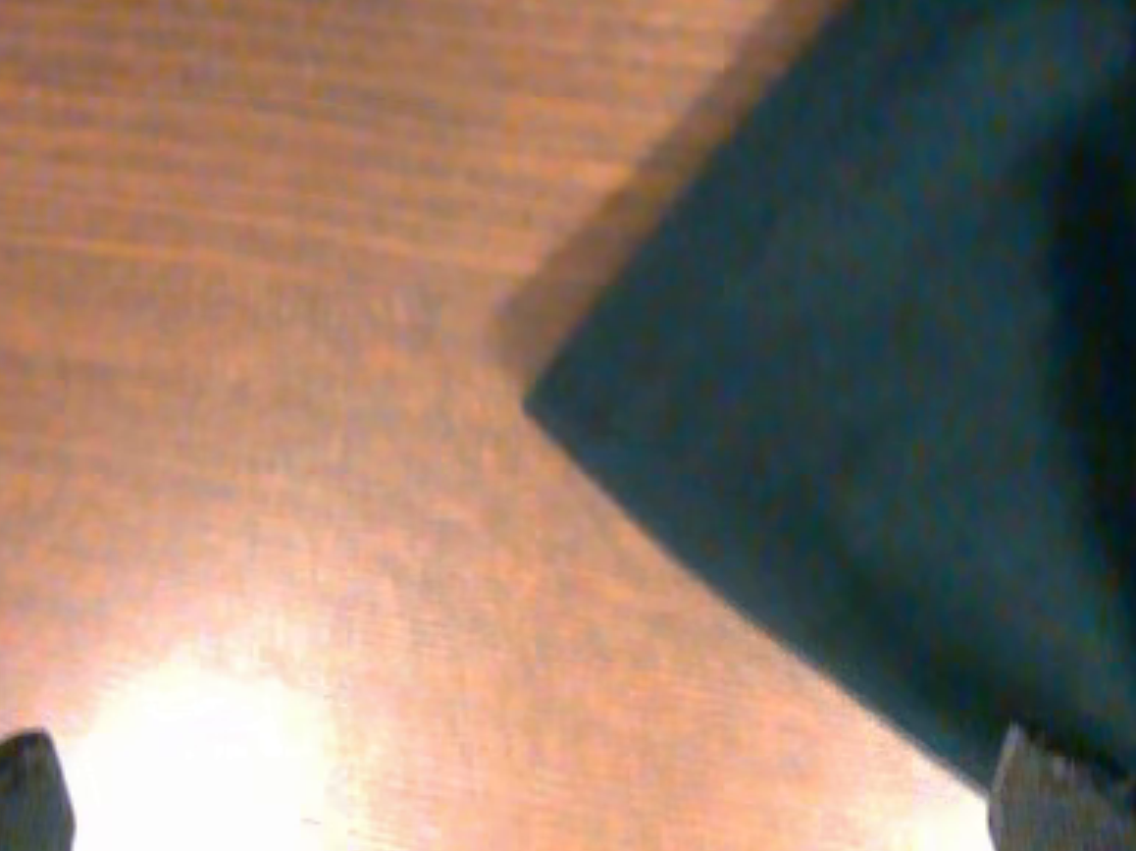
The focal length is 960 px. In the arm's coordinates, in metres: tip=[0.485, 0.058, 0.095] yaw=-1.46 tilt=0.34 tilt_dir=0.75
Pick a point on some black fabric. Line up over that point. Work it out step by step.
Black fabric: at (1010, 381)
Going straight down, the gripper lands at: (637, 519)
Offset right in the picture ≈ 0.067 m
Offset up in the picture ≈ 0.031 m
Picture right, in the arm's axes = (cos(yaw), sin(yaw)) = (cos(-1.46), sin(-1.46)) = (0.111, -0.994)
Picture up, in the arm's axes = (-sin(yaw), cos(yaw)) = (0.994, 0.111)
Move = offset right × picture right + offset up × picture up = 0.067 × (0.111, -0.994) + 0.031 × (0.994, 0.111) = (0.038, -0.063) m
Target = tip + move = (0.485, 0.058) + (0.038, -0.063) = (0.523, -0.005) m
Length of the move = √(0.038² + (-0.063)²) = 0.074 m
Already lined up (within 0.02 m)? 0.074 ≥ 0.02, so no
